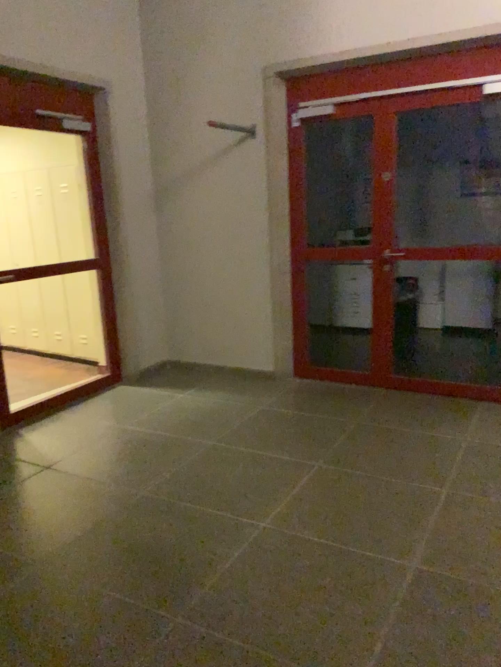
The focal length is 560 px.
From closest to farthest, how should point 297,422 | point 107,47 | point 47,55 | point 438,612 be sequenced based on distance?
point 438,612
point 297,422
point 47,55
point 107,47

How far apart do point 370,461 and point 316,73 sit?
9.24 ft

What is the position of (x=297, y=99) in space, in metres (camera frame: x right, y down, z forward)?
(0.37, -1.75, 4.28)

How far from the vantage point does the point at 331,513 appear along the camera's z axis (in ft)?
8.69

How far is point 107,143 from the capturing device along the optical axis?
4.62 metres

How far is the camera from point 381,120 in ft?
13.2

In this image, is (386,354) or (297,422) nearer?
(297,422)

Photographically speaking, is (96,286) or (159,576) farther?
(96,286)

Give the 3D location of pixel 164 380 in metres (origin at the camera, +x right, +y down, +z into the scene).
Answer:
(-0.73, 0.47, 4.80)

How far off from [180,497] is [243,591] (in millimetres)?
808

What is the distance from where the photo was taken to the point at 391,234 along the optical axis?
14.1ft

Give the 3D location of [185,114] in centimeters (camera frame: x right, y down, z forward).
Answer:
(-54, -179, 471)

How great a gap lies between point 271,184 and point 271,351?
1.40 m

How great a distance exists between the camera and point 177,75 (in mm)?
4672

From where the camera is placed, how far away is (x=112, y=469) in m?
3.21

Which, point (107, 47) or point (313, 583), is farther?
point (107, 47)

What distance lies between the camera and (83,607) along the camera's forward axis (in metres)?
2.09

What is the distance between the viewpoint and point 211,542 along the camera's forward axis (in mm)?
2471

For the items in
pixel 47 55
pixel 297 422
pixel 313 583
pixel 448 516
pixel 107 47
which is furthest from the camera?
pixel 107 47

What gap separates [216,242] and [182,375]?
1204 millimetres

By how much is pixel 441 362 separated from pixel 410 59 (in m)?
2.41

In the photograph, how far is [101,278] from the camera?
4766mm

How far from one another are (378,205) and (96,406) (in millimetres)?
2608
